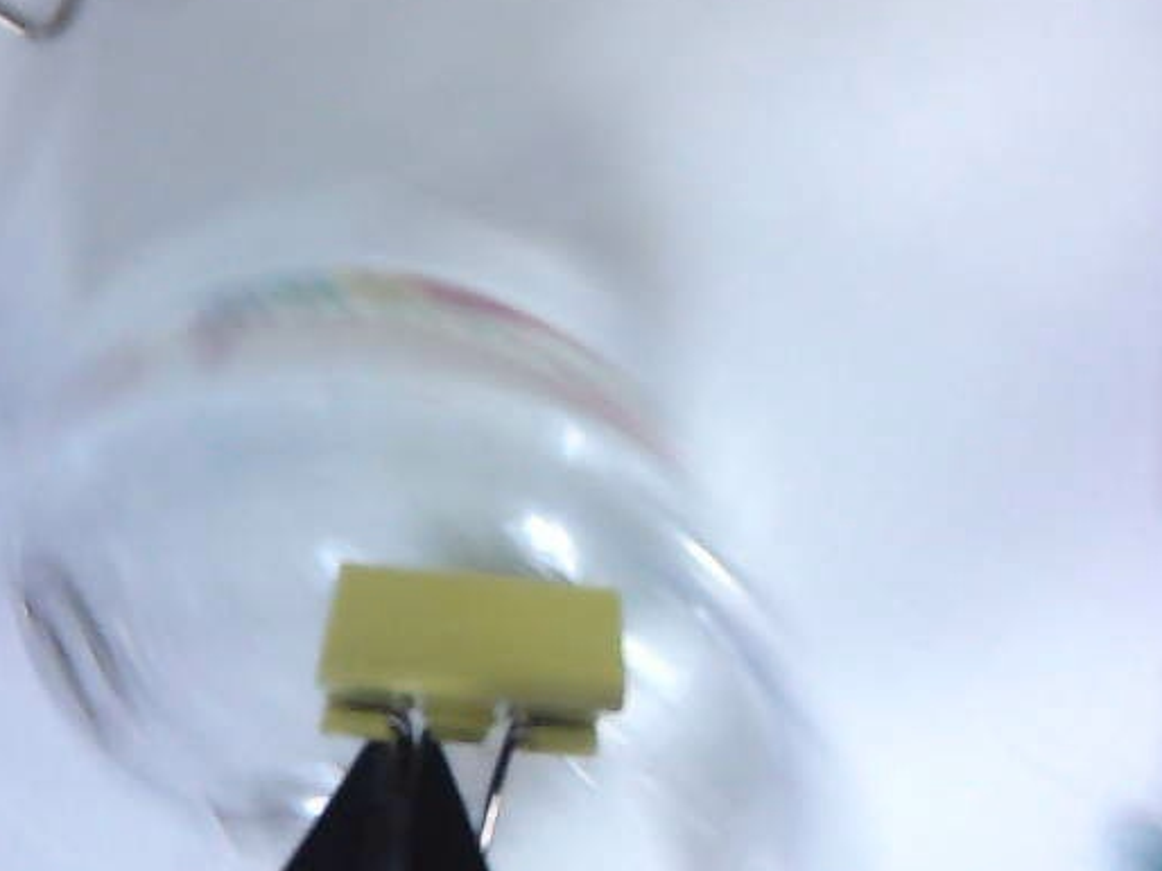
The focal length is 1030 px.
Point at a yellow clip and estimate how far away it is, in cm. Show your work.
Location: (453, 645)
Opposite edges: (323, 648), (623, 670)
Span in pixels = sqrt((623 - 323)^2 + (670 - 648)^2) = 301 px
Actual span ≈ 2.8 cm
Depth = focal length * actual span / span in pixels = 1030 * 2.8 / 301 = 9.6 cm
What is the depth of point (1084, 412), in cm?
15.4
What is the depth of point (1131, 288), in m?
0.147
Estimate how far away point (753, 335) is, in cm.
14.5
